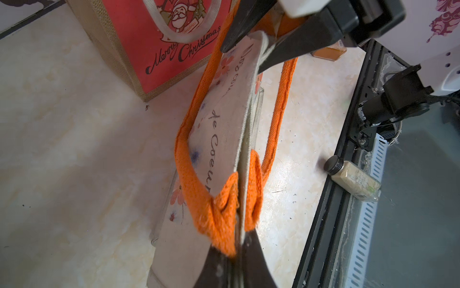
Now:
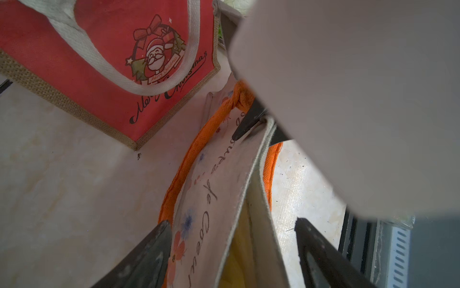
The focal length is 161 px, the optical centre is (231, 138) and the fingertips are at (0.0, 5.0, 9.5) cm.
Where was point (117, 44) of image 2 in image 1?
out of view
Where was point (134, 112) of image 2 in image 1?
[151, 63]
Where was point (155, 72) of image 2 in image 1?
[176, 30]
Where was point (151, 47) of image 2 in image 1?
[178, 4]
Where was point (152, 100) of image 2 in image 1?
[167, 57]
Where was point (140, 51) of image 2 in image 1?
[169, 4]
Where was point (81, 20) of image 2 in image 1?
out of view
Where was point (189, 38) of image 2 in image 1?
[211, 3]
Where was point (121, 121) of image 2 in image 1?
[139, 67]
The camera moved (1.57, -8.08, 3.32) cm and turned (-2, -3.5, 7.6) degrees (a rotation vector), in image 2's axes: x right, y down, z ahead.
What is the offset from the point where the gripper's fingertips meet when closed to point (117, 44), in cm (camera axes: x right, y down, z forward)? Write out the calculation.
Same point in image 1: out of view, so can't triangulate
Estimated depth ≈ 18.3 cm
Right of the camera ≈ -13.0 cm
Down from the camera ≈ -9.9 cm
From the fingertips = (right, down, depth) − fingertips = (-13.0, -9.9, 18.3) − (0.0, 5.0, 9.5) = (-13.0, -14.9, 8.8) cm
Is that point where the fingertips would close? no
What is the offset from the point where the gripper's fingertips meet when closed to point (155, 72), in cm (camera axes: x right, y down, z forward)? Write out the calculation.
Same point in image 1: (176, 30)
Lens distortion: small, but non-square pixels can throw off triangulation
Estimated depth ≈ 26.1 cm
Right of the camera ≈ -12.3 cm
Down from the camera ≈ -10.0 cm
From the fingertips = (right, down, depth) − fingertips = (-12.3, -10.0, 26.1) − (0.0, 5.0, 9.5) = (-12.3, -15.0, 16.6) cm
Is that point where the fingertips would close? no
